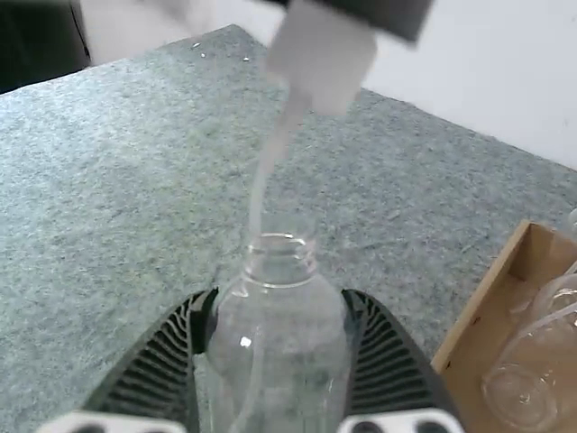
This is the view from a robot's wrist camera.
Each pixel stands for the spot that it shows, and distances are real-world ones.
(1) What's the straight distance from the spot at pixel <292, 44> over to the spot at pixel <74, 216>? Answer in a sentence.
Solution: From the spot at pixel <292, 44> to the spot at pixel <74, 216> it is 27.9cm.
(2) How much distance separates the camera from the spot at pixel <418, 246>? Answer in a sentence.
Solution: From where the picture was taken, the spot at pixel <418, 246> is about 29.6cm away.
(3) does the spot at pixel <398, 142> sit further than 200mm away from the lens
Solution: Yes.
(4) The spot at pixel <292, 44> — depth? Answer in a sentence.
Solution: Measured from the camera, the spot at pixel <292, 44> is 10.4cm away.
